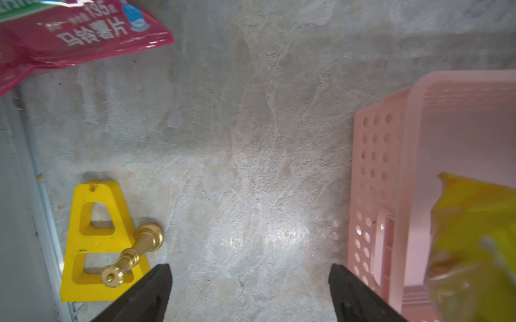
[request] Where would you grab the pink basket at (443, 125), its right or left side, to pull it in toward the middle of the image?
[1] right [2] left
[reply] [2] left
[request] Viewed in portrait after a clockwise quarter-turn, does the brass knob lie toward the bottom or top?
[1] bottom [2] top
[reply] [2] top
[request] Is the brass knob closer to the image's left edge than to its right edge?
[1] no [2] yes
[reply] [2] yes
